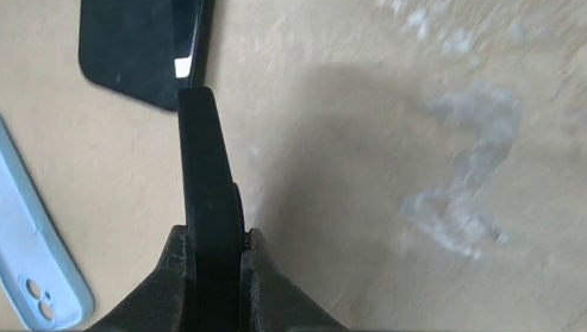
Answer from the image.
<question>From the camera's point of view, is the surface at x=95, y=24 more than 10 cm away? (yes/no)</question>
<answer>yes</answer>
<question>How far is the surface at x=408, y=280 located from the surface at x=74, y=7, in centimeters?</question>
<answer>20 cm</answer>
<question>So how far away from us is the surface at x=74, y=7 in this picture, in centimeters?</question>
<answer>25 cm</answer>
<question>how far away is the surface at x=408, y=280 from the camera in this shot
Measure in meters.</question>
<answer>0.20 m</answer>
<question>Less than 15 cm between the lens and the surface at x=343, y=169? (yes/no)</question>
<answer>no</answer>
